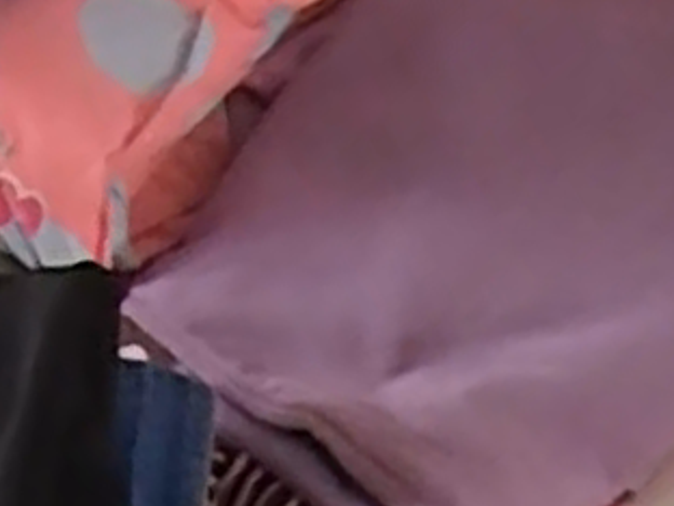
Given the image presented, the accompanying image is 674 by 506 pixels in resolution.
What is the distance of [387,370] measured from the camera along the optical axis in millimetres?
639

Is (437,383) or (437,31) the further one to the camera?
(437,31)

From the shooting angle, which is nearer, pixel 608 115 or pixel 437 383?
pixel 437 383

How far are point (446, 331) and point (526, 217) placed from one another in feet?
0.22

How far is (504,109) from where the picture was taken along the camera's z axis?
0.69 m

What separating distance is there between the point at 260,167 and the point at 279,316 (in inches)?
3.15

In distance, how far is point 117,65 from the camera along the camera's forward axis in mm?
657

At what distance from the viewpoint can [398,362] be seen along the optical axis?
642 mm

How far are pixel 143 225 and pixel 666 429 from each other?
25.1 cm

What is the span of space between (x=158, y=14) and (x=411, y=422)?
0.23 metres

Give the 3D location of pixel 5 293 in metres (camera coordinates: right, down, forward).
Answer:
(-0.118, 0.014, 0.535)

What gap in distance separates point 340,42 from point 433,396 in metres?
0.20

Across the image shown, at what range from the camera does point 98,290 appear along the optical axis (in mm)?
537

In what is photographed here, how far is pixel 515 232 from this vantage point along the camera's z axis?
26.40 inches

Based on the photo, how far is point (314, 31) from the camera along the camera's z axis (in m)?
0.77

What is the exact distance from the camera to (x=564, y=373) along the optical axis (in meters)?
0.65

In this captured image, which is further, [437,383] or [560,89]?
[560,89]

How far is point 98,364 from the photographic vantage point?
529 millimetres

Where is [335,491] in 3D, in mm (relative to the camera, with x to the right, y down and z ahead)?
(-1, 93, 589)

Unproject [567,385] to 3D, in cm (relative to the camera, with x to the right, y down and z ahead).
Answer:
(9.6, 5.6, 64.5)

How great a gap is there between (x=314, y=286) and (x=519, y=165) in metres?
0.11
